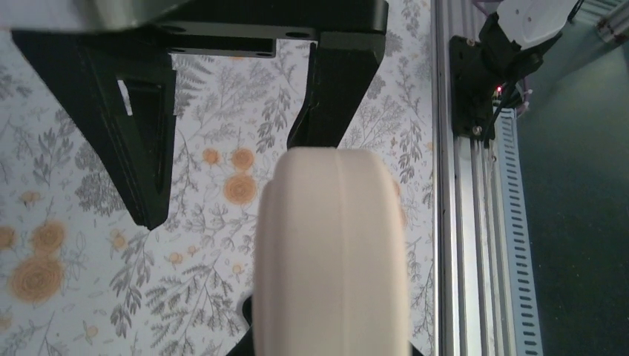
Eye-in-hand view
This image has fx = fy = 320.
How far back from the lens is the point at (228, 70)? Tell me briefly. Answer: Close to 0.45 meters.
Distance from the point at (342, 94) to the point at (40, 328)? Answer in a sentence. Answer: My estimate is 0.38 meters.
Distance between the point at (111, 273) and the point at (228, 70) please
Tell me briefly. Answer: Looks like 0.29 meters.
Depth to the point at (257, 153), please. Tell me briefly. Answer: Maybe 0.42 meters.
